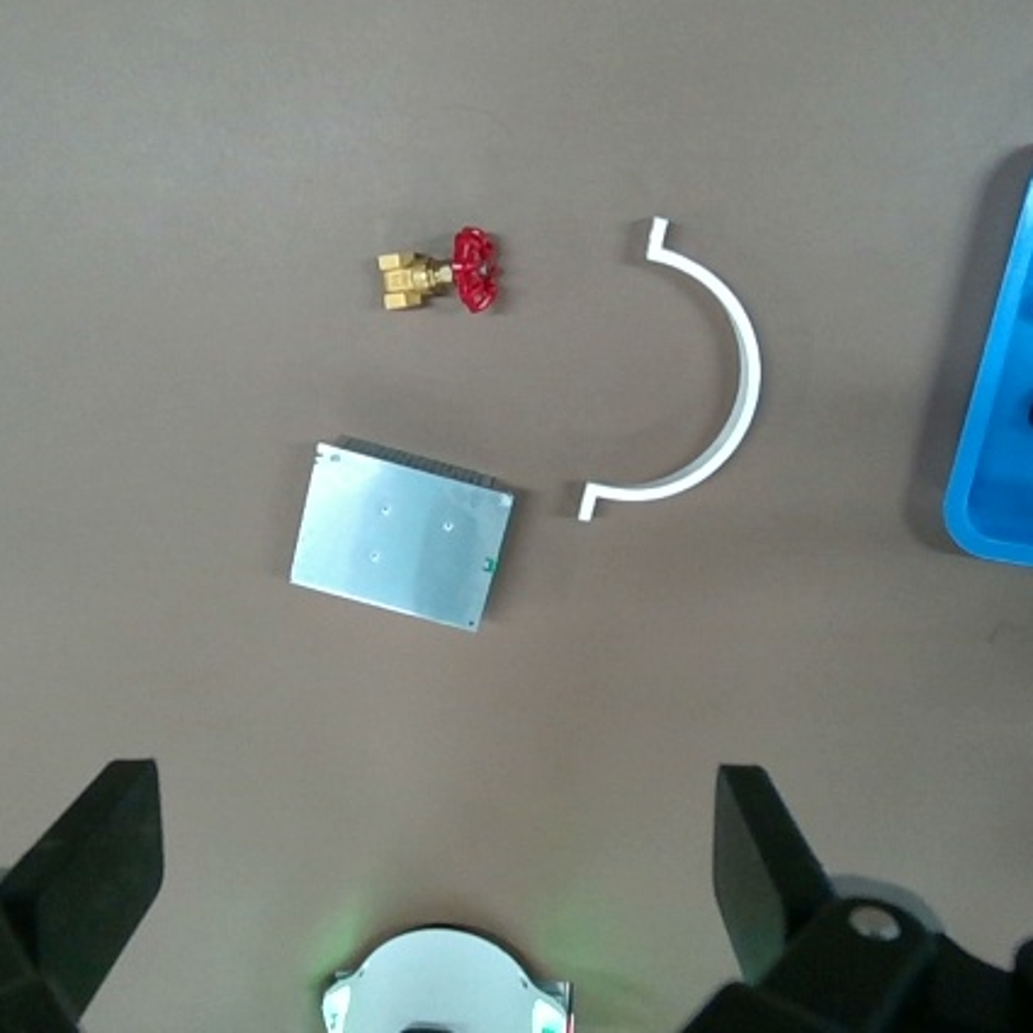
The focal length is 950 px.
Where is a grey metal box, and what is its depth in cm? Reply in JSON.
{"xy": [399, 528], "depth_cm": 61.4}
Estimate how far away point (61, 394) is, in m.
0.647
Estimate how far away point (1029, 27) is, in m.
0.558
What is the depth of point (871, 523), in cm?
63.1
